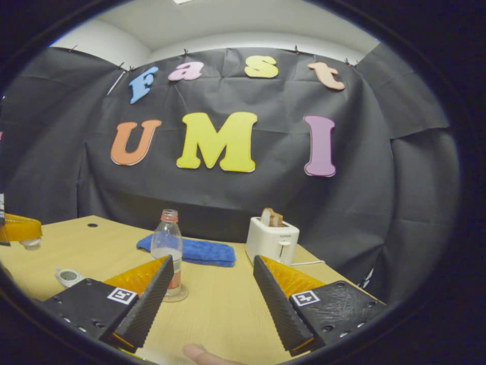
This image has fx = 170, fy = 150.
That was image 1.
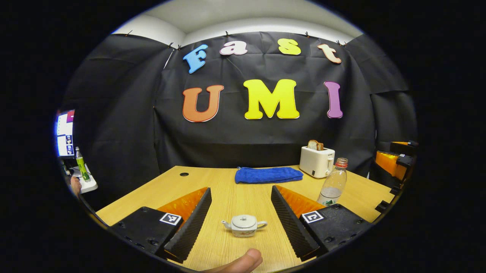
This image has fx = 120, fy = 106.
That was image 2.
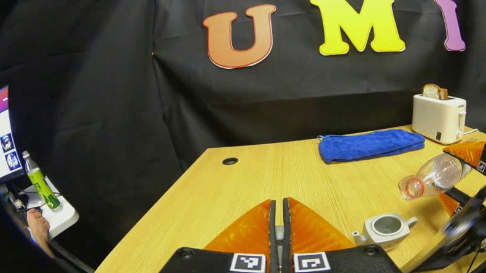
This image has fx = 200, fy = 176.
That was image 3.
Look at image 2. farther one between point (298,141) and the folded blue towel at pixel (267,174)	Point (298,141).
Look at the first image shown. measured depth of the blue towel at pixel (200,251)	48.4 cm.
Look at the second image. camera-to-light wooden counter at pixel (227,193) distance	44.1 cm.
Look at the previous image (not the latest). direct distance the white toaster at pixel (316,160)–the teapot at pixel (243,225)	49.0 cm.
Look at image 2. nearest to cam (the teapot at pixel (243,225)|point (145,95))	The teapot at pixel (243,225).
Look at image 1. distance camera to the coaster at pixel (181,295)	26.1 cm.
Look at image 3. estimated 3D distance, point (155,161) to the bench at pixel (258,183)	49.8 cm.
